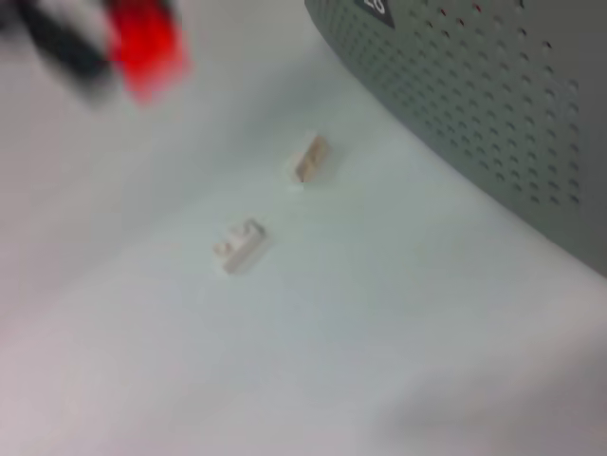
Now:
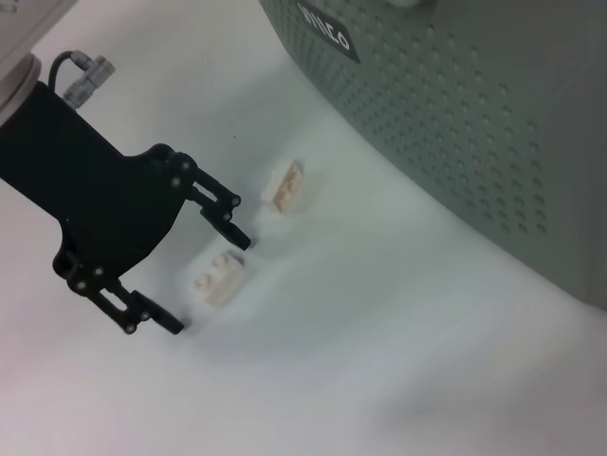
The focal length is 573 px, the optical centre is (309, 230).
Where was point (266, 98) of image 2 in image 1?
[292, 71]
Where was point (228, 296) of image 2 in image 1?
[247, 265]
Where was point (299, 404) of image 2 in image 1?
[315, 372]
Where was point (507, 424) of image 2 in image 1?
[527, 399]
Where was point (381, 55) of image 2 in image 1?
[418, 18]
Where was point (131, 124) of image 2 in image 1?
[155, 94]
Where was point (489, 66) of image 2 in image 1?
[534, 24]
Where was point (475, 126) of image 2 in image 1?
[513, 91]
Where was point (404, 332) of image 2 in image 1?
[424, 306]
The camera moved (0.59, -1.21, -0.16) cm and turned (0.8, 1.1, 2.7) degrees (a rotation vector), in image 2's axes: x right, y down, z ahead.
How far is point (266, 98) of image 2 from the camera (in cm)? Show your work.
Same point in image 1: (292, 71)
Lens distortion: small
Corrected for the turn = (292, 71) rotated by (-0.8, -1.1, -2.7) degrees = (274, 81)
Disparity in y = 81 − 98 = -17 px
Pixels from centre = 81 − 230 = -149 px
Depth = (focal length × move down − pixels from centre × move ahead) / disparity = (573 × (-1.21) − (-149) × (-0.16)) / (-17) = (-693.33 − 23.84) / (-17) = -717.17 / (-17) = 42.2 cm
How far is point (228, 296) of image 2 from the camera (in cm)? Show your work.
Same point in image 1: (247, 265)
Lens distortion: small
Corrected for the turn = (247, 265) rotated by (-0.8, -1.1, -2.7) degrees = (238, 276)
Disparity in y = 276 − 296 = -20 px
Pixels from centre = 276 − 230 = 46 px
Depth = (focal length × move down − pixels from centre × move ahead) / disparity = (573 × (-1.21) − 46 × (-0.16)) / (-20) = (-693.33 − (-7.36)) / (-20) = -685.97 / (-20) = 34.3 cm
